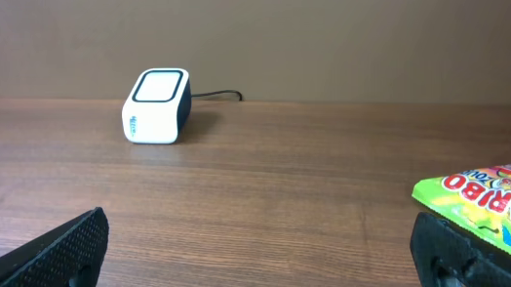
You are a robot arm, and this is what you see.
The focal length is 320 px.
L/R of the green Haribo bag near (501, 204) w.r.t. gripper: Right
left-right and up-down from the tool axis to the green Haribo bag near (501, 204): 23.4 centimetres right, 13.8 centimetres down
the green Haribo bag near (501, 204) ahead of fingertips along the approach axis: 16.8 centimetres
